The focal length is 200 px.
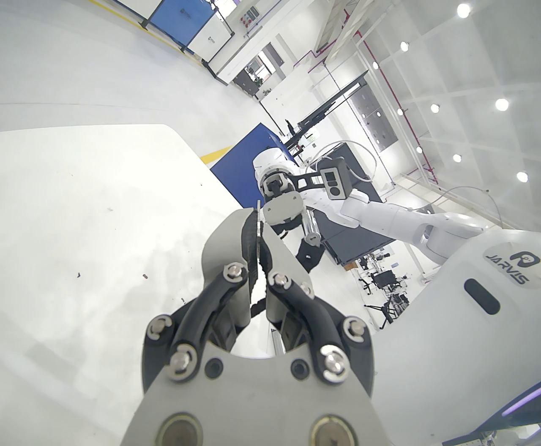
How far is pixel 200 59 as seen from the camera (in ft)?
15.965

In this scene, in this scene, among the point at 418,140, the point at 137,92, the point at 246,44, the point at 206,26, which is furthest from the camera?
the point at 418,140

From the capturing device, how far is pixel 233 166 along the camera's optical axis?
1235 millimetres

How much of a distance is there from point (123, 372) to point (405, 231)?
2.111ft

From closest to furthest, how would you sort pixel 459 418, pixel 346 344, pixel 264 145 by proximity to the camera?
pixel 346 344, pixel 459 418, pixel 264 145

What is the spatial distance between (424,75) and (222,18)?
4555 mm

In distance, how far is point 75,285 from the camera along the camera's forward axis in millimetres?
248

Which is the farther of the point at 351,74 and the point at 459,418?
the point at 351,74

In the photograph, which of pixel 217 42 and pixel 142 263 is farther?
pixel 217 42

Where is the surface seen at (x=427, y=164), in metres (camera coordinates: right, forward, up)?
(5.052, 5.776, 1.862)

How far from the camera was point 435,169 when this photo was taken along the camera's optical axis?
5.702 m

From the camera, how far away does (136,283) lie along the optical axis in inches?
12.45

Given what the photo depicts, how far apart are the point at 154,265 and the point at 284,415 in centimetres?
36.8

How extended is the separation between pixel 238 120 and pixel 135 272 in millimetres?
4939

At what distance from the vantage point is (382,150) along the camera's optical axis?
6.211 meters

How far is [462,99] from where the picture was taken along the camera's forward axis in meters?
3.612

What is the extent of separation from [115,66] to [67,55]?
1.666ft

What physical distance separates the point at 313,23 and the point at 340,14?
77.5 cm

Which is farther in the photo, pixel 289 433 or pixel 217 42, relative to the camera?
pixel 217 42

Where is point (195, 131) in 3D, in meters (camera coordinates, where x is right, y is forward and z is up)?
(-0.781, 2.488, 1.177)

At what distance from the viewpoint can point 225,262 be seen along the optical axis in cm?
9.9

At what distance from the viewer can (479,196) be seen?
15.250 ft

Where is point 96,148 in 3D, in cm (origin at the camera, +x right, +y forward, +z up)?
(-33.0, 39.3, 15.9)
